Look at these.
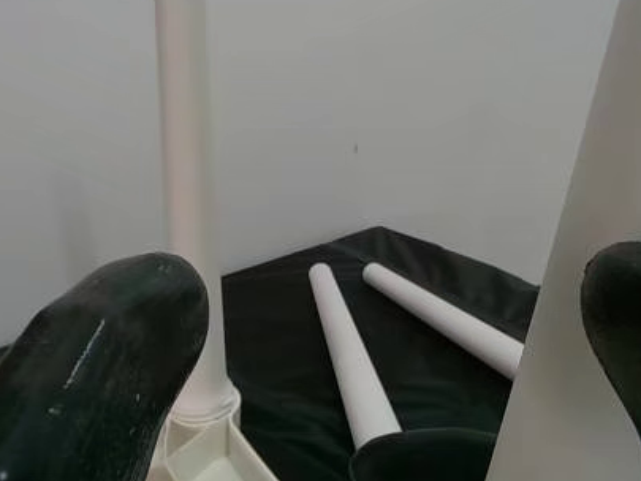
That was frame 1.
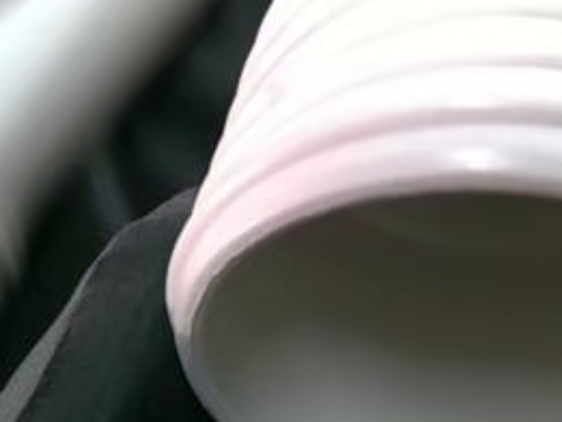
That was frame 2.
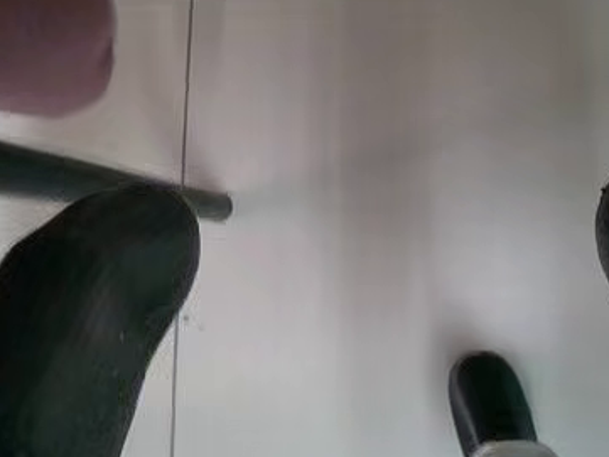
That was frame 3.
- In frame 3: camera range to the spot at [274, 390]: 73.7 cm
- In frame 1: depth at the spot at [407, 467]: 18.3 cm
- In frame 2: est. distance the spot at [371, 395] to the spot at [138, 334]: 2.1 cm
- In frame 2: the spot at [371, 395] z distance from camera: 7.5 cm
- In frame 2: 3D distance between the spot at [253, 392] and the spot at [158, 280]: 1.1 cm
